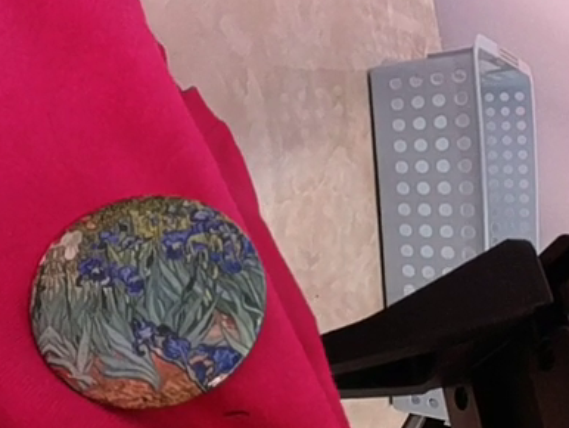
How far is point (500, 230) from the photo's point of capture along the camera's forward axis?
50.1 cm

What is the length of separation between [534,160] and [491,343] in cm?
40.6

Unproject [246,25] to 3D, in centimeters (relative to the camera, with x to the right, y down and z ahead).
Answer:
(-2.1, -9.7, 25.6)

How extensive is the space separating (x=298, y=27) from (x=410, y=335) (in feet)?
0.75

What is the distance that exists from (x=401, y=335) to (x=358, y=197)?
24.3 centimetres

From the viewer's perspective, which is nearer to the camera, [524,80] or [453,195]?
[453,195]

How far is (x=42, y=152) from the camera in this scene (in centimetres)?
10.9

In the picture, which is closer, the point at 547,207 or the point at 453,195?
the point at 453,195

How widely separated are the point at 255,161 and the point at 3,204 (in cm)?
17.2

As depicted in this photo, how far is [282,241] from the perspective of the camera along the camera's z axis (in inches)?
11.09

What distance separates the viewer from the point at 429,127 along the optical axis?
1.094 feet

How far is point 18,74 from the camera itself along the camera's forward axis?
0.11 meters

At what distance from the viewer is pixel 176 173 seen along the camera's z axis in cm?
11.6

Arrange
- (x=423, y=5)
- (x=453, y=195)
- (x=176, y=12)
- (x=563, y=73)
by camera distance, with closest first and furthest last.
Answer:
1. (x=176, y=12)
2. (x=453, y=195)
3. (x=423, y=5)
4. (x=563, y=73)

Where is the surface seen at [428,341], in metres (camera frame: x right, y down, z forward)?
(0.032, 0.029, 0.110)

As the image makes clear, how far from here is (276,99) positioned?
0.28 m

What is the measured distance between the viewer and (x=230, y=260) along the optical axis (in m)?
0.09

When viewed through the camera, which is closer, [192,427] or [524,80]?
[192,427]

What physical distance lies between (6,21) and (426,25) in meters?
0.42

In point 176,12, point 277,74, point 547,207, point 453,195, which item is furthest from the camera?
point 547,207

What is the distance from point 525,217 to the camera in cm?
48.3

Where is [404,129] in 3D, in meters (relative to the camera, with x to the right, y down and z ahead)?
(0.082, -0.059, 0.346)

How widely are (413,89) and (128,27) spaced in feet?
0.81
